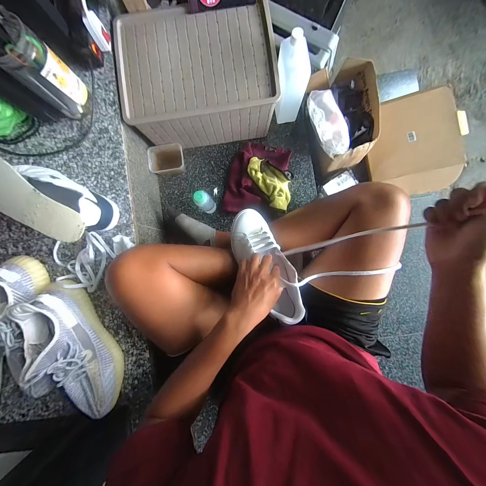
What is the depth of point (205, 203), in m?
0.603
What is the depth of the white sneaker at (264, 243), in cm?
50.3
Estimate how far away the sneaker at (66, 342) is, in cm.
44.6
